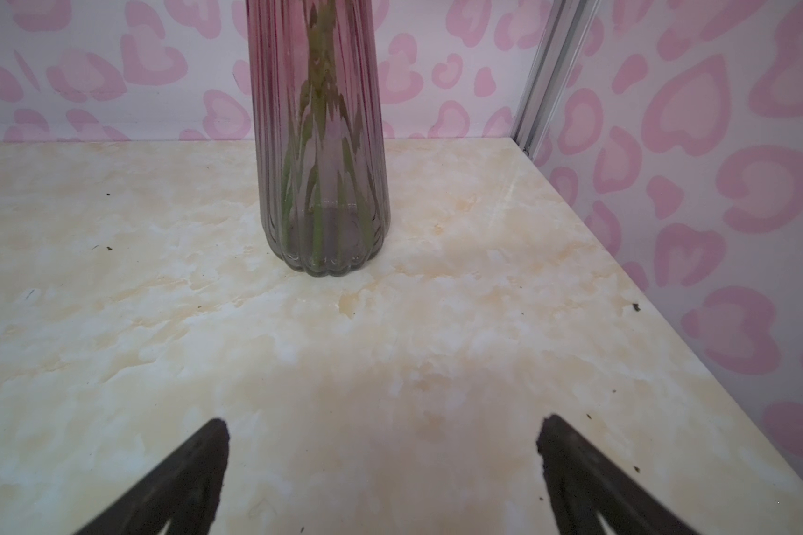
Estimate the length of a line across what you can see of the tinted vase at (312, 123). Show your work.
Actual size ≈ 8.0 cm
Edges: (254, 128), (381, 119)
Size in the image = √((381 - 254)² + (128 - 119)²) = 127 px
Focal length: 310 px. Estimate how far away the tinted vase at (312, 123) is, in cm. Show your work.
Depth = focal length · actual size / size in the image = 310 · 8.0 / 127 = 19.5 cm
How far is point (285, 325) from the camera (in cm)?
21.4
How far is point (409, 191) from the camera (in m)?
0.331
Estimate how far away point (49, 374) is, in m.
0.183
